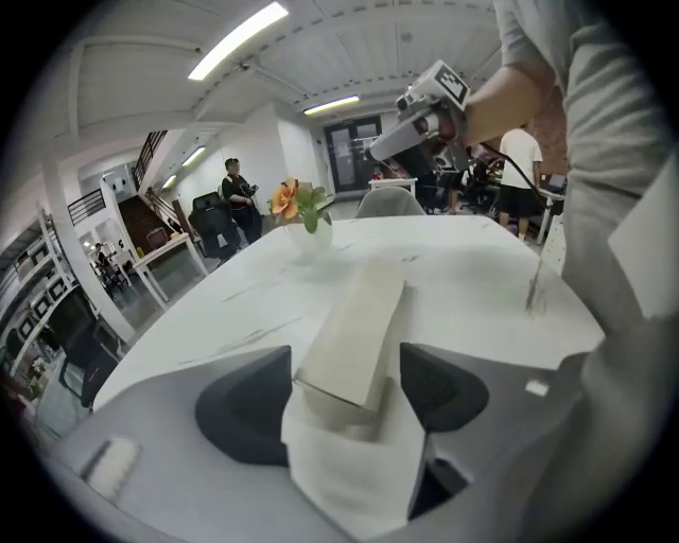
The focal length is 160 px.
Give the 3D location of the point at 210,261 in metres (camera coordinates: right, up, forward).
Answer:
(-2.677, 0.139, 2.672)

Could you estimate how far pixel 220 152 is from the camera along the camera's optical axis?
9.795 ft

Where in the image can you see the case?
(360, 317)

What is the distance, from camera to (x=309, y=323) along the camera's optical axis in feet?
0.577

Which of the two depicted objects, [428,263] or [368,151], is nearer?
[368,151]

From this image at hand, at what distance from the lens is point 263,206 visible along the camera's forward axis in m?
3.656

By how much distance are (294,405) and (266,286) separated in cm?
19.1

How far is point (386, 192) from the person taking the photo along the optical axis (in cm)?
80.8

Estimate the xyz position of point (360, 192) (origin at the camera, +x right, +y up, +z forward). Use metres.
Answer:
(0.563, 2.552, 5.042)

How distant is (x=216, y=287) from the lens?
0.276 m

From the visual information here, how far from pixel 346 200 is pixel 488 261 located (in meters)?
5.600

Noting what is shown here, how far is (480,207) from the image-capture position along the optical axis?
9.503ft

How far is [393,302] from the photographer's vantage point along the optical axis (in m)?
0.145

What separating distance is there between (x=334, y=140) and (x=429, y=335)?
5833 millimetres

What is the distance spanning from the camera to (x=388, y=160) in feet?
0.685

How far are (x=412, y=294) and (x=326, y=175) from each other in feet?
18.299

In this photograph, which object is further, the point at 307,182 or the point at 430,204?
the point at 307,182

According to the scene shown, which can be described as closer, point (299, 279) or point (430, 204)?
point (299, 279)
